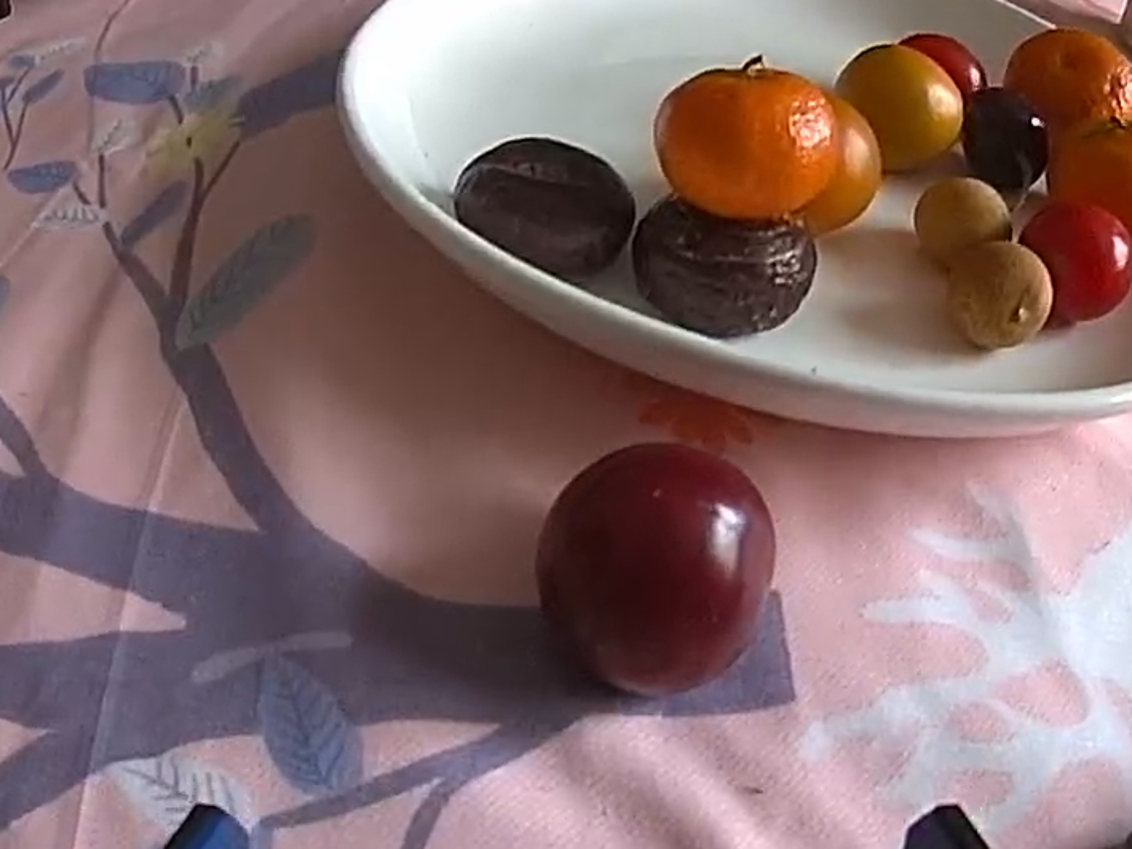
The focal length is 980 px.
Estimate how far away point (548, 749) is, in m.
0.16
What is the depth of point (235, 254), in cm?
23.2
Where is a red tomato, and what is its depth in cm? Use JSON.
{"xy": [1081, 241], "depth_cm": 20.5}
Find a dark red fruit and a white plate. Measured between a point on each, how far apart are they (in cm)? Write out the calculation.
Dark red fruit: pixel (655, 551), depth ≈ 14.8 cm
White plate: pixel (567, 39), depth ≈ 28.9 cm
Gap across the image ≈ 16.7 cm
Depth gap = 28.9 - 14.8 = 14.1 cm
Straight-line distance = sqrt(gap across the image^2 + depth gap^2) = sqrt(16.7^2 + 14.1^2) = 21.9 cm
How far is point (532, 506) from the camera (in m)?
0.19
